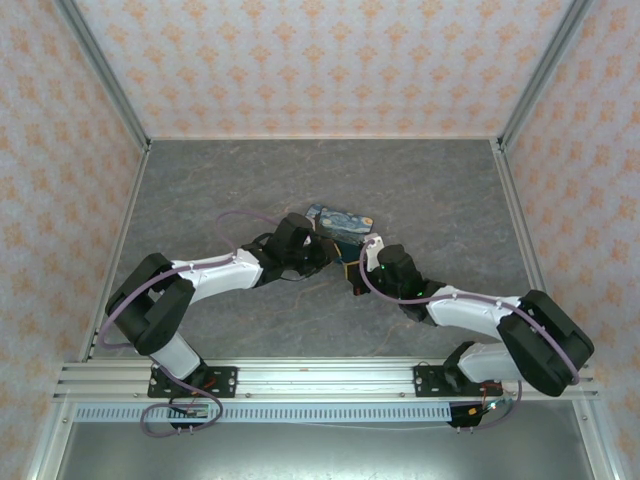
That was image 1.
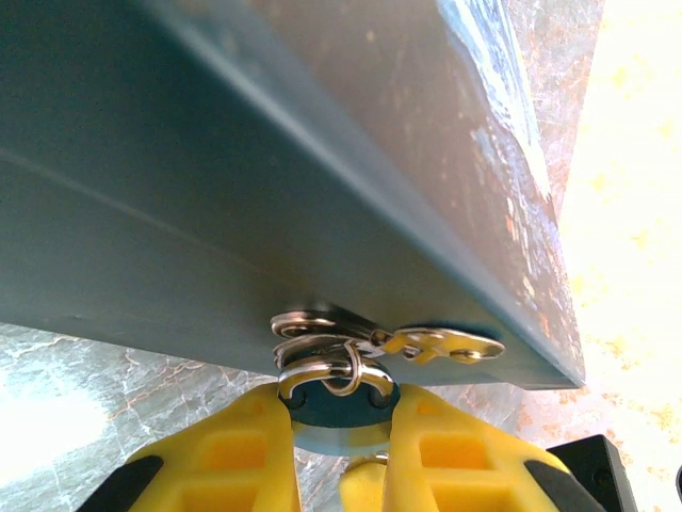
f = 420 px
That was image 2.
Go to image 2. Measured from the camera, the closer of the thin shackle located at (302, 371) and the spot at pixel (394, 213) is the spot at pixel (394, 213).
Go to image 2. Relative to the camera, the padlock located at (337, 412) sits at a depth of 8.5 centimeters.
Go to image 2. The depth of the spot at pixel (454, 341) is 7.2 centimeters.
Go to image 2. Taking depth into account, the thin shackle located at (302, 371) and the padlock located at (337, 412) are 1.5 centimeters apart.
